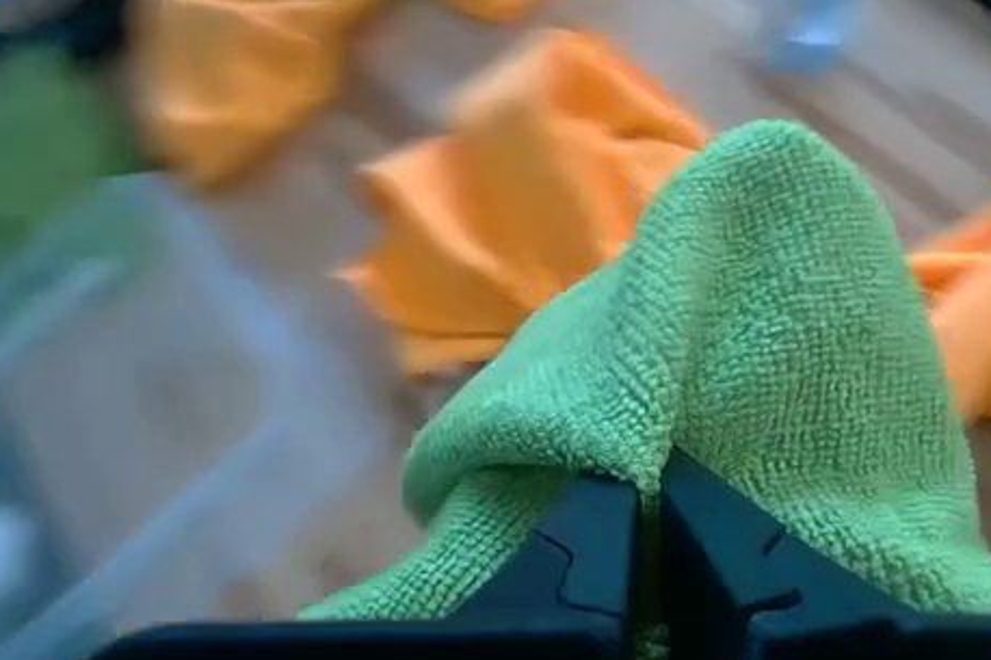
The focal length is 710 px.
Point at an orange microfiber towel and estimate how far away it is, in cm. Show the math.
Position in the image: (511, 200)
Edge pixels: (376, 308), (649, 81)
Size in the image = √((649 − 376)² + (308 − 81)²) = 355 px
Actual size ≈ 24.3 cm
Depth = focal length × actual size / size in the image = 710 × 24.3 / 355 = 48.6 cm
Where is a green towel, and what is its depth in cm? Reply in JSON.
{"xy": [736, 345], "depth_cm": 11.3}
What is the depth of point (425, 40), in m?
0.56
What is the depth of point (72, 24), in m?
0.60
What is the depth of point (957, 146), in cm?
45.7
